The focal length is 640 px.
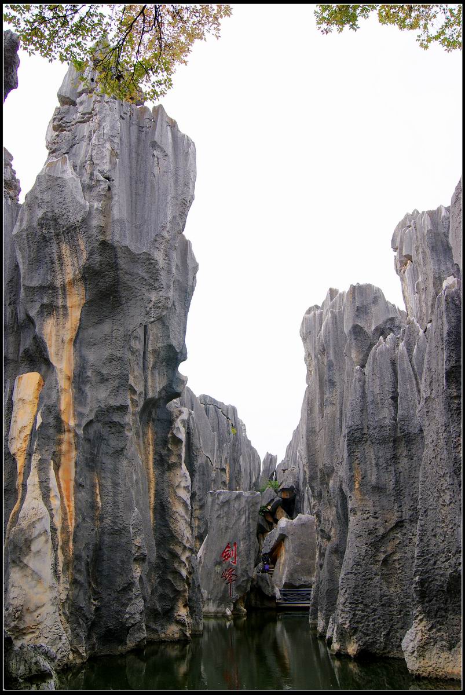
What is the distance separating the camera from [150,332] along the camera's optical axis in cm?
1440

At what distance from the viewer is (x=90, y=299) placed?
38.5 feet

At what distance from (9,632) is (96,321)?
5.43 meters

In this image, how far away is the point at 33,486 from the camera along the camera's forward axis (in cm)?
1016

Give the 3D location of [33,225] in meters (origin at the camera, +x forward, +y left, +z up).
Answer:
(11.48, 3.59, 2.20)

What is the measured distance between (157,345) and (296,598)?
1301cm

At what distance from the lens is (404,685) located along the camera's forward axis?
844 cm

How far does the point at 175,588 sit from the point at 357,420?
221 inches

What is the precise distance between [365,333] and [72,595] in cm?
874

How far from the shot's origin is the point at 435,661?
8.29 metres

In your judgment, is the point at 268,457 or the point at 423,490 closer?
the point at 423,490

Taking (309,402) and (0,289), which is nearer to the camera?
(0,289)

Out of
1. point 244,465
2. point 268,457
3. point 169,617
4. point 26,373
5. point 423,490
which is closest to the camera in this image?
point 423,490

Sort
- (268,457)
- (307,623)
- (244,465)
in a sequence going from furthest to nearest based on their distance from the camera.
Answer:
(268,457), (244,465), (307,623)

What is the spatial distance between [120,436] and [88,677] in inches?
160

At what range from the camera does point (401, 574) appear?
11523mm

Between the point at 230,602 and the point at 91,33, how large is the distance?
1744 cm

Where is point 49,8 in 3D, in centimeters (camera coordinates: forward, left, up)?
(690, 198, 367)

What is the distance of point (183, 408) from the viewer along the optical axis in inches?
624

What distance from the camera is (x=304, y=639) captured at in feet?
48.2

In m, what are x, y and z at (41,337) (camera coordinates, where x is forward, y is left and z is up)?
(11.30, 3.38, 0.17)

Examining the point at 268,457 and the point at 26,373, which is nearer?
the point at 26,373

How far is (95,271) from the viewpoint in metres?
11.7
